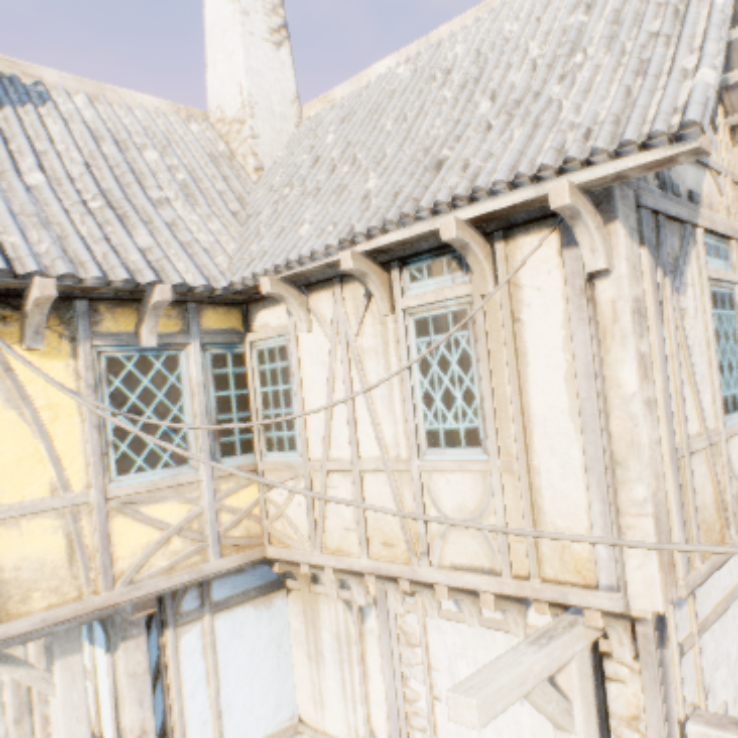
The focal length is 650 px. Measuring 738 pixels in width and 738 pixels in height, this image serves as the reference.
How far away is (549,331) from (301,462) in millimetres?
3289

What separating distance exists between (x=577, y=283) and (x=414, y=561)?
9.53ft

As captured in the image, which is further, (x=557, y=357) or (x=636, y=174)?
(x=557, y=357)

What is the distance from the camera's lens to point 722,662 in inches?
213

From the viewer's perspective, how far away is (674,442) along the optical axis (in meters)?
4.54

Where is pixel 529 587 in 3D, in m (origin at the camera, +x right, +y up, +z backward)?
(1.26, -1.69, -4.87)

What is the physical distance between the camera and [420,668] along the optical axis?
6.67 metres

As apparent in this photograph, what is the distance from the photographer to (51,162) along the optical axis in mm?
7211

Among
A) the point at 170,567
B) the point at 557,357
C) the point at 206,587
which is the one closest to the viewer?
the point at 557,357

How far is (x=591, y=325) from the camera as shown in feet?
14.5

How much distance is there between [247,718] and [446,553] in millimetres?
3966

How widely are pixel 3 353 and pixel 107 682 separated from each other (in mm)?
4700

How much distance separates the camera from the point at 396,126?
6.83m

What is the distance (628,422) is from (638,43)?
278 cm

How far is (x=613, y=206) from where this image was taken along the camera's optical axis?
14.3 feet

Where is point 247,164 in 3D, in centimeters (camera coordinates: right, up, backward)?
(-162, 283, -924)

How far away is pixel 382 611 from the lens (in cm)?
699

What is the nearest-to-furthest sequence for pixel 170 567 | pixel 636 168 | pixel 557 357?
pixel 636 168 → pixel 557 357 → pixel 170 567

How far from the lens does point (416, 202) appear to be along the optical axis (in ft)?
17.0

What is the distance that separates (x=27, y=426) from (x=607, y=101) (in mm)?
5453

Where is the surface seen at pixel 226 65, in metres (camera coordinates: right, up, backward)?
(-1.94, 4.31, -9.52)

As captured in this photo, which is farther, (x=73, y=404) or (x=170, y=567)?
(x=170, y=567)

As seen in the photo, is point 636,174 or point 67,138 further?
point 67,138
